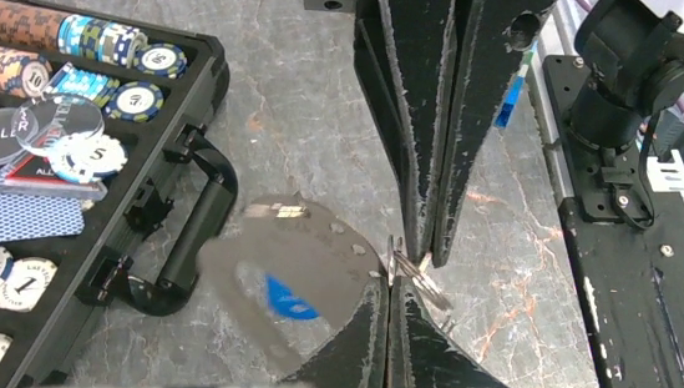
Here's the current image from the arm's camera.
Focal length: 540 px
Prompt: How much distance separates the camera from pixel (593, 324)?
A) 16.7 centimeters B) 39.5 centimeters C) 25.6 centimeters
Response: B) 39.5 centimeters

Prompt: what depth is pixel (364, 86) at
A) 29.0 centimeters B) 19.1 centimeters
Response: B) 19.1 centimeters

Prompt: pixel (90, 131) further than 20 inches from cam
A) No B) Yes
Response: A) No

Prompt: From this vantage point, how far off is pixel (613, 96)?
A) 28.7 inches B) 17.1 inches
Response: B) 17.1 inches

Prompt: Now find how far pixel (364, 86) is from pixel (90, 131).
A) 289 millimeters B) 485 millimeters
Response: A) 289 millimeters

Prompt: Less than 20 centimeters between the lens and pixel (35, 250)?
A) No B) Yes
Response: A) No

